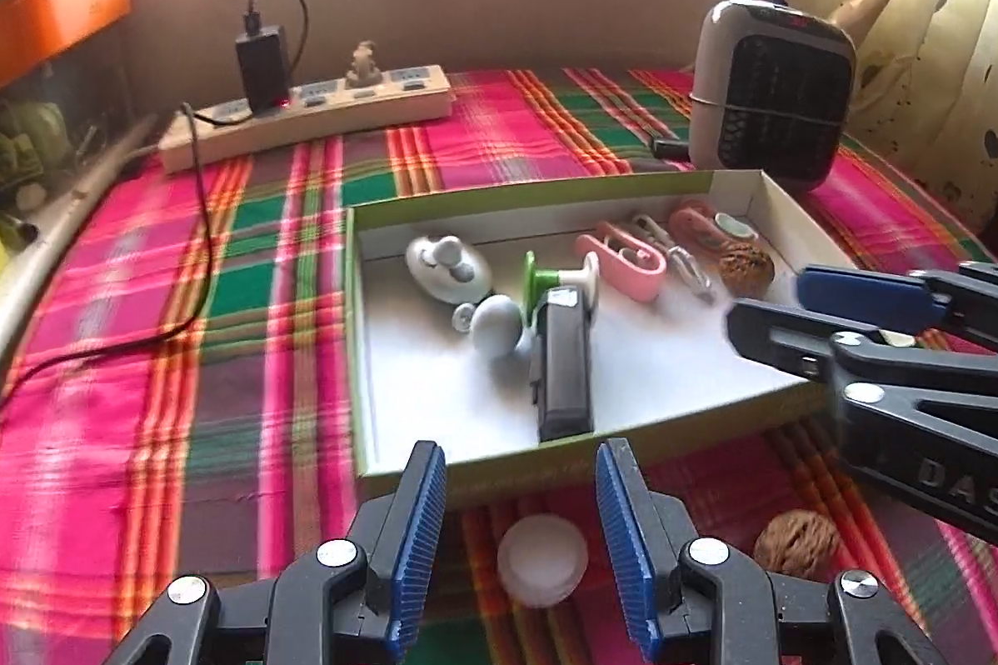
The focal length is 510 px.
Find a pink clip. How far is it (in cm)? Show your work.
Location: (632, 266)
Edge pixels: (582, 234), (661, 285)
Apparent size = √((661 - 582)² + (285 - 234)²) = 94 px
Real size ≈ 4.6 cm
Depth = focal length × real size / apparent size = 510 × 4.6 / 94 = 25.0 cm
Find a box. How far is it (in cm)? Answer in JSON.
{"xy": [674, 390], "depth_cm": 20.8}
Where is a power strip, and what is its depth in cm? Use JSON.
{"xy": [326, 108], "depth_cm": 35.9}
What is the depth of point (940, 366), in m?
0.080
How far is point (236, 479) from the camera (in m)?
0.171
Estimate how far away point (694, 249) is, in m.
0.273
